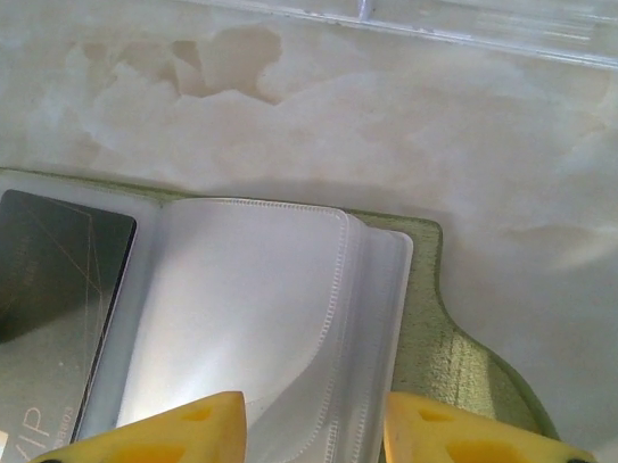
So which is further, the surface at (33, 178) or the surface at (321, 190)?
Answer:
The surface at (33, 178).
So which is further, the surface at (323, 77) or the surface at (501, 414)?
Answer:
The surface at (323, 77).
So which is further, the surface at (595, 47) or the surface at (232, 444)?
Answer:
The surface at (595, 47).
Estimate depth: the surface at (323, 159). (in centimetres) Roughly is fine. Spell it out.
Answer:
Fourteen centimetres.
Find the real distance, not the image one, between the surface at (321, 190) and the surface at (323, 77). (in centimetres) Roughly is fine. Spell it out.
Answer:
Four centimetres.
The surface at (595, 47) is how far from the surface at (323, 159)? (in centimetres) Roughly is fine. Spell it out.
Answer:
Eight centimetres.
